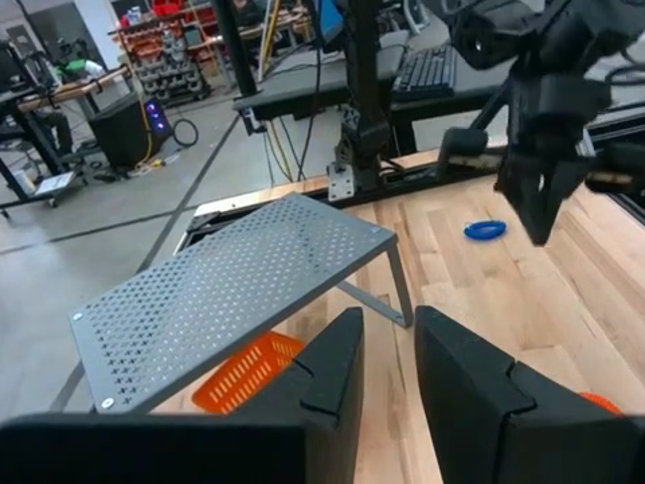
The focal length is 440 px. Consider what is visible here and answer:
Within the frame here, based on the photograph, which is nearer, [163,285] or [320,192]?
[163,285]

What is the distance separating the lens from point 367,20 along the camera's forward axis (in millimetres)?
623

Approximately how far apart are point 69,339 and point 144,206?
1.476 meters

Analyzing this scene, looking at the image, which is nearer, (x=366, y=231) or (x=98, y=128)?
(x=366, y=231)

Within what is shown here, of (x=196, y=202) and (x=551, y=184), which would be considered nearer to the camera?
(x=551, y=184)

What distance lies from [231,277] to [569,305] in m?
0.376

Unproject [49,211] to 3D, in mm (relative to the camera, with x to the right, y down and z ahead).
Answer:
(-2418, -268, 4001)

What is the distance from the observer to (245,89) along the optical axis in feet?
3.929

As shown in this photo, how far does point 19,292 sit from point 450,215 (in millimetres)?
3054

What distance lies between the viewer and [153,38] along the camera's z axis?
5.385 metres

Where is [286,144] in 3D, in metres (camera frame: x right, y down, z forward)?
(-0.106, -0.298, 1.345)

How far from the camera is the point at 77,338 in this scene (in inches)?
17.86

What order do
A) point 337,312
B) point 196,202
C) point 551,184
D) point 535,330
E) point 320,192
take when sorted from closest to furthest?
point 551,184 → point 535,330 → point 337,312 → point 320,192 → point 196,202

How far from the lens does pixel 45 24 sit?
4.762m

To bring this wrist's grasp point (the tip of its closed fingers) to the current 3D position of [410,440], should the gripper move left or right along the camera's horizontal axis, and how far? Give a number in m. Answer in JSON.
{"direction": "right", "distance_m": 0.066}

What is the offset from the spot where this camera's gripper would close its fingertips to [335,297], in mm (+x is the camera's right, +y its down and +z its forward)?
(2, 57, 496)

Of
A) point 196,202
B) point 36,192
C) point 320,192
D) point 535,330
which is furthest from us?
point 36,192

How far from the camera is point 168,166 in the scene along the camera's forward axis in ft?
13.788

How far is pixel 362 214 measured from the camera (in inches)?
30.56

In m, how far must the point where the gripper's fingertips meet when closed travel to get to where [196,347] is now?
0.317

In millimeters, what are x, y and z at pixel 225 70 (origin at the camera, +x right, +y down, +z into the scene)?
(-1321, -2348, 6063)

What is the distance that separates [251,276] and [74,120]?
5451 mm

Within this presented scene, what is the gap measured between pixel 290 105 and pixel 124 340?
34.20 inches

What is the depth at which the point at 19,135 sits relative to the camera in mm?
4086

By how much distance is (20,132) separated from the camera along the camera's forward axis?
4.121 m

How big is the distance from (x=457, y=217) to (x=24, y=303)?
9.473 feet

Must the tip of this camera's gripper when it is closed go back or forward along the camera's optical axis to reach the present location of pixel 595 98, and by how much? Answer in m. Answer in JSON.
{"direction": "forward", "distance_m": 0.227}
